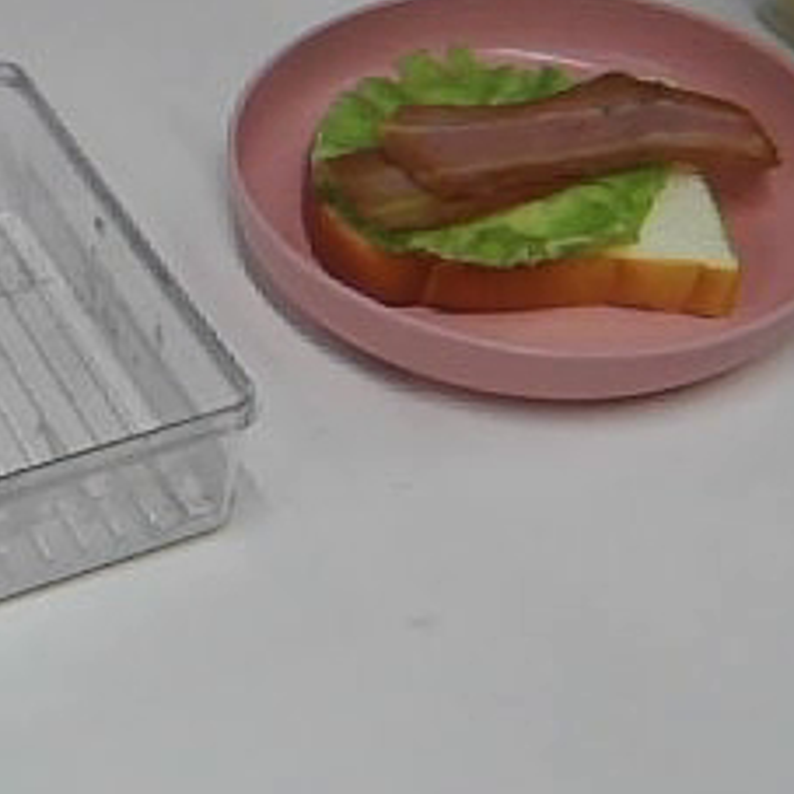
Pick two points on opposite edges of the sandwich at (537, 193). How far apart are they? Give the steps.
Physical size ≈ 13.4 cm
Edge pixels: (313, 157), (724, 224)
Apparent size = √((724 − 313)² + (224 − 157)²) = 416 px
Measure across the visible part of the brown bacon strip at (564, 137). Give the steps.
Physical size ≈ 12.1 cm
Edge pixels: (392, 163), (741, 112)
Apparent size = √((741 − 392)² + (163 − 112)²) = 353 px
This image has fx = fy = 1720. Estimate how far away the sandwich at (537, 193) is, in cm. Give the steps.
Distance = focal length × physical size ÷ apparent size = 1720 × 13.4 ÷ 416 = 55.4 cm
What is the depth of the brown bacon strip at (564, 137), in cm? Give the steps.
Distance = focal length × physical size ÷ apparent size = 1720 × 12.1 ÷ 353 = 59.0 cm
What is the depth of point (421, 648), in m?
0.471
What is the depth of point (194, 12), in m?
0.690
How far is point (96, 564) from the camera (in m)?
0.489
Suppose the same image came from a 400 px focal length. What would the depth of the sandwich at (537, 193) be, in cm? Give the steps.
Distance = focal length × physical size ÷ apparent size = 400 × 13.4 ÷ 416 = 12.9 cm
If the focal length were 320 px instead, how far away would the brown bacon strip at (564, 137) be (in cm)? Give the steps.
Distance = focal length × physical size ÷ apparent size = 320 × 12.1 ÷ 353 = 11.0 cm
